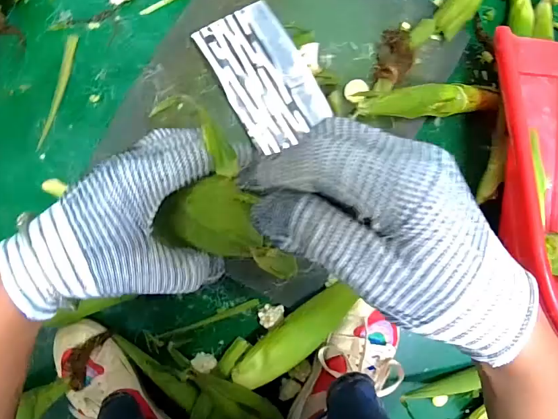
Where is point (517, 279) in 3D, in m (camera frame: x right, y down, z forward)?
(0.106, 0.029, 0.161)

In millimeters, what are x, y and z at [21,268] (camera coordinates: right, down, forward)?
(-136, 28, 186)

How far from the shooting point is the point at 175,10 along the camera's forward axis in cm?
42.8

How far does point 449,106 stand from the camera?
0.467 meters

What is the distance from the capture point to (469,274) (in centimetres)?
14.4

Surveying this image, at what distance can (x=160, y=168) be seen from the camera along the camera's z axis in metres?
0.205

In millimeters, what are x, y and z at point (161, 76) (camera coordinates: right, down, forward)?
(-129, -148, 429)

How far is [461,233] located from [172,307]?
0.413 meters

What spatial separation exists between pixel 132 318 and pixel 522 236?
0.455 m

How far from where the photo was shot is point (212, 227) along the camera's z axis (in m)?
0.195

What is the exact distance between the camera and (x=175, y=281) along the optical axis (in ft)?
0.728

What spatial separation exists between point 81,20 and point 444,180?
1.485ft

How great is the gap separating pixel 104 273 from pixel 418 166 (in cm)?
15.7

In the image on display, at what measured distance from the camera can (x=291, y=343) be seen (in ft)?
1.452

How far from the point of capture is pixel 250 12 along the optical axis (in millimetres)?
435

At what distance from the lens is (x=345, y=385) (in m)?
0.354

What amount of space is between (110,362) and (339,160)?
1.358ft

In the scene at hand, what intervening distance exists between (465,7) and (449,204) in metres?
0.443
